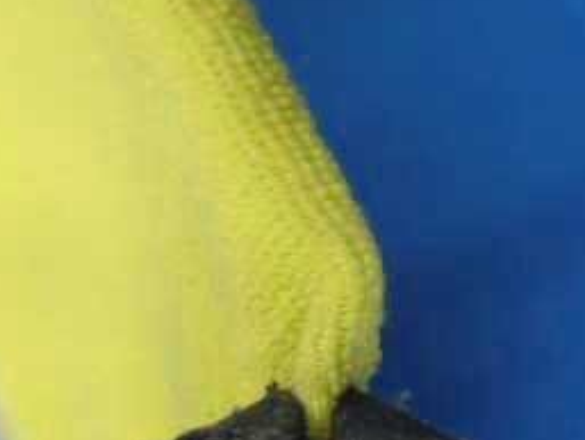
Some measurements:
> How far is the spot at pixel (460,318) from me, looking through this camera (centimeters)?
About 31.3 centimeters from the camera.
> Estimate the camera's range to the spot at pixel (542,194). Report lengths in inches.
It's about 12.7 inches away.
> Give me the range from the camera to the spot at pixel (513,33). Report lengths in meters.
I'd say 0.340 meters.
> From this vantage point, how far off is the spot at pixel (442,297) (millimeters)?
I'd estimate 315 millimeters.
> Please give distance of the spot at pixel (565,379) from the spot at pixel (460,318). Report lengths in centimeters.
Straight line: 2.6 centimeters.
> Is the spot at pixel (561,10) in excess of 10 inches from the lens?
yes
